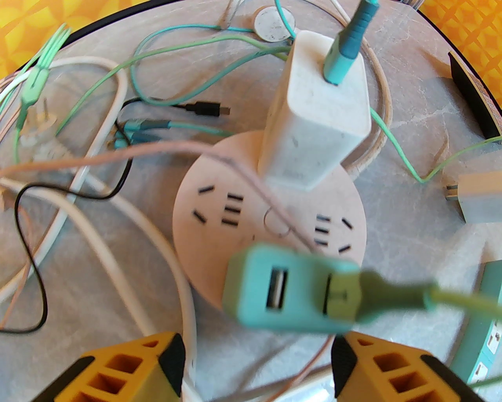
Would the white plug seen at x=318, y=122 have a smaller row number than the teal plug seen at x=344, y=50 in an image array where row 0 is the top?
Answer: no
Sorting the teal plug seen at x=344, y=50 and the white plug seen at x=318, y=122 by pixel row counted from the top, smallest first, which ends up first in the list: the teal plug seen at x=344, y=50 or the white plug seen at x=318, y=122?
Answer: the teal plug
